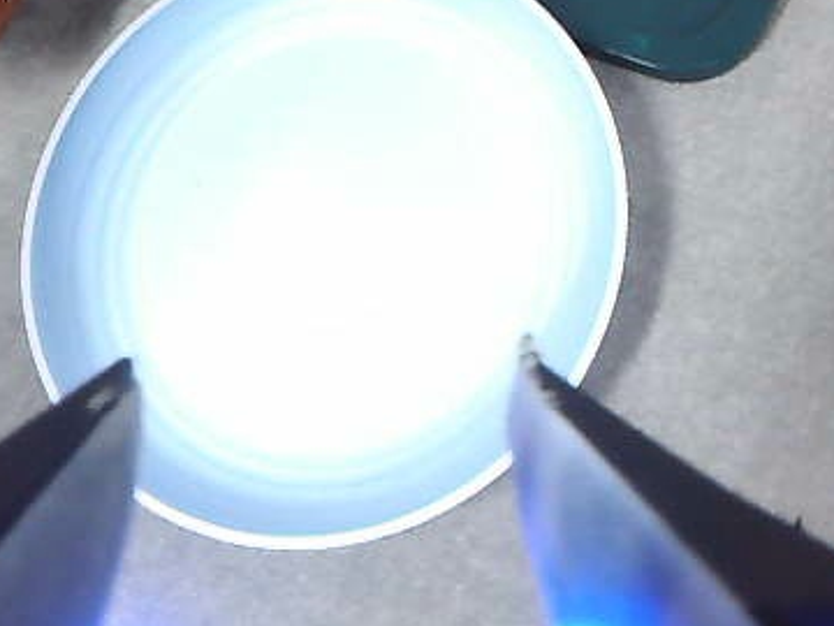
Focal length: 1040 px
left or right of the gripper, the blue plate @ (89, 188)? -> left
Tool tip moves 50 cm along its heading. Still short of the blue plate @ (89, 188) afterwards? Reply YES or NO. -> NO
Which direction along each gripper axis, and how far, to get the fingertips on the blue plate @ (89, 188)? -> 8.5 cm to the left, 6.6 cm down, 23.6 cm forward
